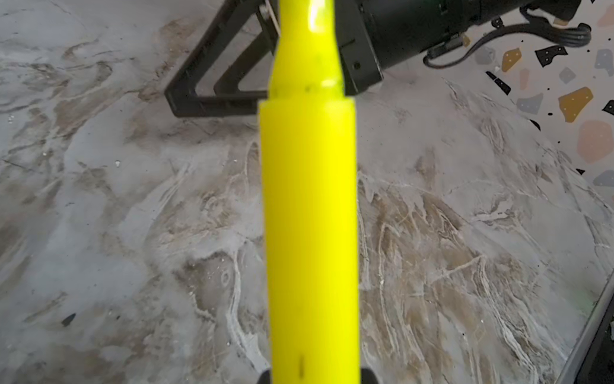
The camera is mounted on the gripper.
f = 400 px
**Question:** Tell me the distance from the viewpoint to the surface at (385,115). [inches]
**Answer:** 16.4 in

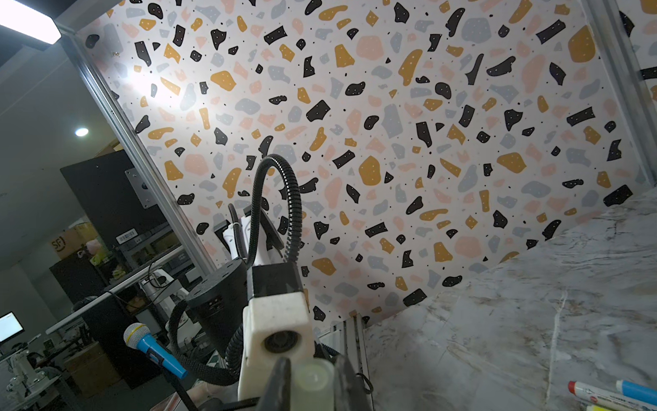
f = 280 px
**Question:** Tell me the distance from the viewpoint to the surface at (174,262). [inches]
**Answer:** 31.4 in

